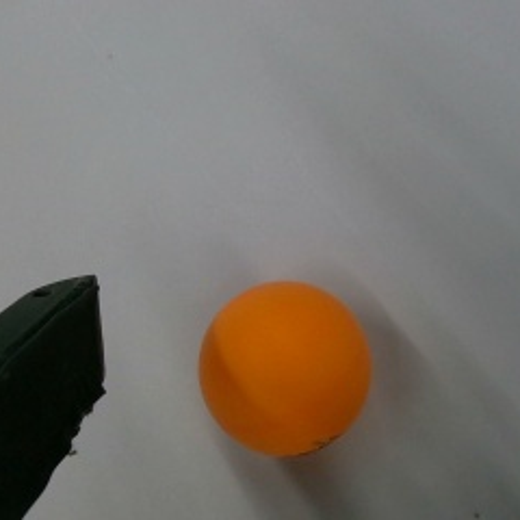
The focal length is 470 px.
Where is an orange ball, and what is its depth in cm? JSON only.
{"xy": [284, 354], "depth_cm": 10.2}
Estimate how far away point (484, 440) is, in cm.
12.1
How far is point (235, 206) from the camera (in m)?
0.152
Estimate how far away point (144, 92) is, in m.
0.172
